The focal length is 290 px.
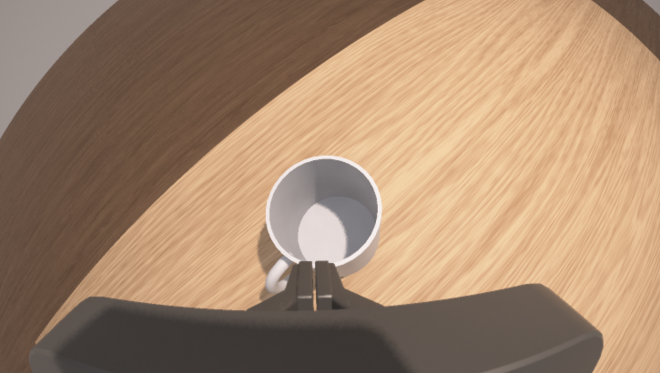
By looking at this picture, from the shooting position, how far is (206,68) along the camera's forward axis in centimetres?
154.8

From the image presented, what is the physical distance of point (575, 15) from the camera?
0.386 m

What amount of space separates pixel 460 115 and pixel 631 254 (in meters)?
0.312

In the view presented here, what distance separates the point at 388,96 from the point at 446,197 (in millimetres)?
149

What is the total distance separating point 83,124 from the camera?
5.434 ft

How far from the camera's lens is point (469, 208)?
11.44 inches

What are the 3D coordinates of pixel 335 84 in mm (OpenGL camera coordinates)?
(8, 139, -378)

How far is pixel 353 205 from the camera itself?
0.308m

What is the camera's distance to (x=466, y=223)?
285 millimetres

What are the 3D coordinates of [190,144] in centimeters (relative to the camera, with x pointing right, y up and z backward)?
(-70.3, 22.0, -134.2)

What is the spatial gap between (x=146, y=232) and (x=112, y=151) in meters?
1.600

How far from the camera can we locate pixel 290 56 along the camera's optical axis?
1.454 meters

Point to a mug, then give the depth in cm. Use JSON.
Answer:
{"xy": [323, 216], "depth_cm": 30.8}

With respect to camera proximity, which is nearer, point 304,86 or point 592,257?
point 592,257

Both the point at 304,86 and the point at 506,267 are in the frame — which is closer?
the point at 506,267

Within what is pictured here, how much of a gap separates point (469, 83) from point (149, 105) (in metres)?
1.806

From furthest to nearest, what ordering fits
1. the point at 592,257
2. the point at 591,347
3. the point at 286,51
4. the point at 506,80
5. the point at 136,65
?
1. the point at 136,65
2. the point at 286,51
3. the point at 506,80
4. the point at 592,257
5. the point at 591,347

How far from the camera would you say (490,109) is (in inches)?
13.01
